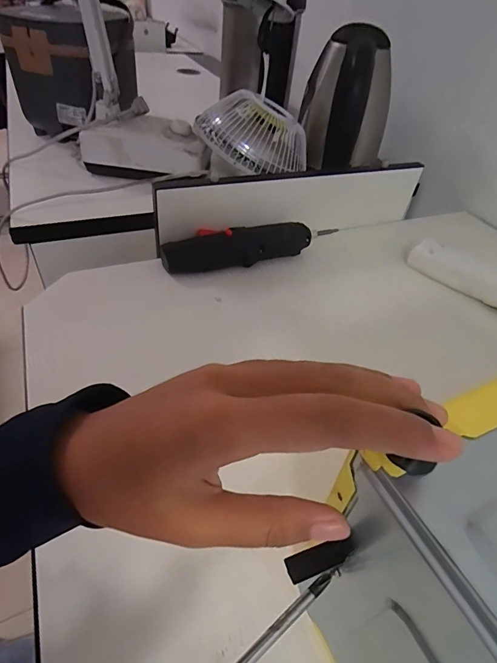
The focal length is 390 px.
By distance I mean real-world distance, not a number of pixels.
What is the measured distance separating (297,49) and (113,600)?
95.1cm

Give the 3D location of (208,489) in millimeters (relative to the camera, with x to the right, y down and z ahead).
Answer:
(-14, 56, 138)

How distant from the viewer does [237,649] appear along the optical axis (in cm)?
21.7

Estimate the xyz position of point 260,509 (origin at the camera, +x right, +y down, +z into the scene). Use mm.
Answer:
(4, 62, 134)

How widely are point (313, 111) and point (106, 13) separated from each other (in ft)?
1.25

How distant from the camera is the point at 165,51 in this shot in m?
1.60

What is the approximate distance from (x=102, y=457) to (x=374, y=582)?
20.4 cm

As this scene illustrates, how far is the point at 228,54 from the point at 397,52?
0.40 meters

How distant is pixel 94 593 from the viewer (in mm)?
228

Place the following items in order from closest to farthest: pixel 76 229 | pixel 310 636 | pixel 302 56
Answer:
pixel 310 636, pixel 76 229, pixel 302 56

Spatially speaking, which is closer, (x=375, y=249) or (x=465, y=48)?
(x=375, y=249)

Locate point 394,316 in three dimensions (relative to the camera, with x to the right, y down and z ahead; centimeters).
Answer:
(17.9, -1.8, 47.6)

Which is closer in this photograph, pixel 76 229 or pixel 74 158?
pixel 76 229

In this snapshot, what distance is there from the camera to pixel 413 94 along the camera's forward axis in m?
0.95

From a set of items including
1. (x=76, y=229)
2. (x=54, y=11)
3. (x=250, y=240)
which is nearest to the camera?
(x=250, y=240)

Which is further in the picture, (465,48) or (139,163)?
(465,48)

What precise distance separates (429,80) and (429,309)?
0.76 metres

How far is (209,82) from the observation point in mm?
1341

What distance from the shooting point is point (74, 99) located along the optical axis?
69.1cm

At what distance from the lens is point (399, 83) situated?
931 millimetres

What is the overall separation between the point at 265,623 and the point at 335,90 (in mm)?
680

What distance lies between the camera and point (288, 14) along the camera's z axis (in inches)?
20.81

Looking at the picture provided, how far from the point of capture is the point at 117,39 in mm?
677
